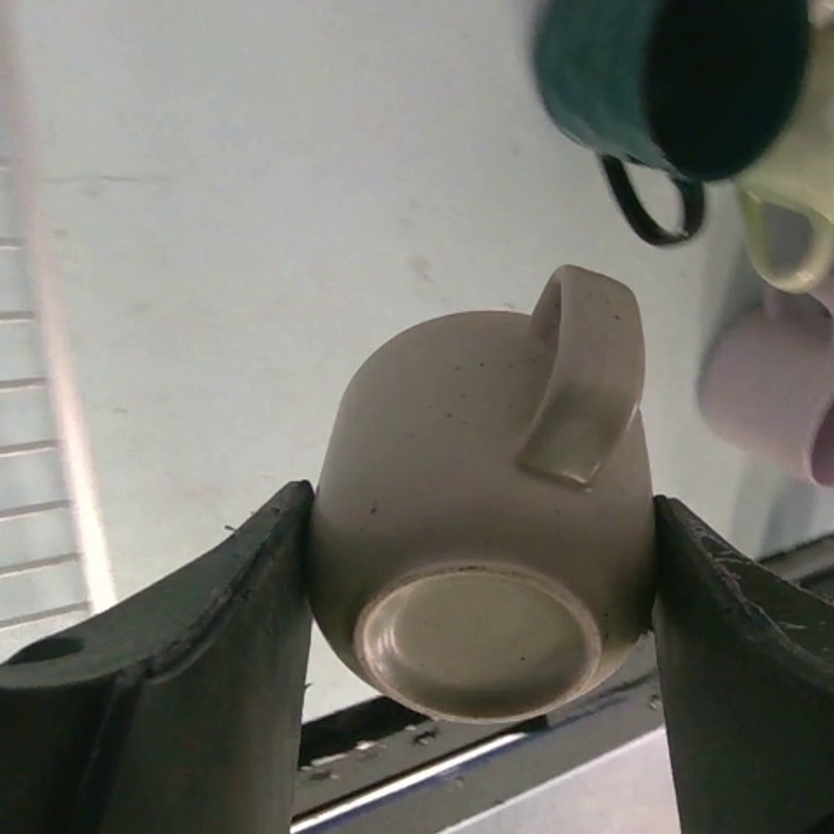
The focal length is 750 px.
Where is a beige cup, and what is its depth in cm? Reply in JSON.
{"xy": [480, 525], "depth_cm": 10.9}
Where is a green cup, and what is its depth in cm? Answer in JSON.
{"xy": [669, 77], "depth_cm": 35.2}
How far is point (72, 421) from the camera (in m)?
0.300
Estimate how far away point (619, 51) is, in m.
0.275
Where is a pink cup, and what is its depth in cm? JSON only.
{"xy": [803, 390], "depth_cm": 42.5}
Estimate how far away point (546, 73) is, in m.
0.327
